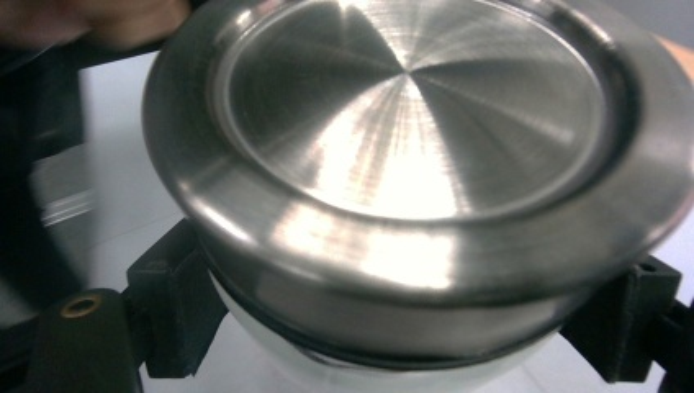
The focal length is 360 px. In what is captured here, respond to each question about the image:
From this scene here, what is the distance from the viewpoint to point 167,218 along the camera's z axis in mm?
252

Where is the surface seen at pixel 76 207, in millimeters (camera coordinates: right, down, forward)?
(-201, 8, 263)

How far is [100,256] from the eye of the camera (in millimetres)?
235

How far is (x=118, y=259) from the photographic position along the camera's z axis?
0.233 metres

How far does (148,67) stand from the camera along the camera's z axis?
0.380 metres

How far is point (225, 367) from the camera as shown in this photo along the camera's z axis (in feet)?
0.612

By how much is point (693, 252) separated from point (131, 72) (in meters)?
0.496

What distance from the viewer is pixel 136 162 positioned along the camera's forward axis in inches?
11.41

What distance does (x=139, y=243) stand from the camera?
0.786 feet

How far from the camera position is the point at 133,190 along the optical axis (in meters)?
0.271

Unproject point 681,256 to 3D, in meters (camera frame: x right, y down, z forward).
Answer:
(0.201, 0.036, 0.212)

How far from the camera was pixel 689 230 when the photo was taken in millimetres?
222

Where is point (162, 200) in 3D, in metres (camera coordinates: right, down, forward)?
(-0.136, 0.003, 0.263)
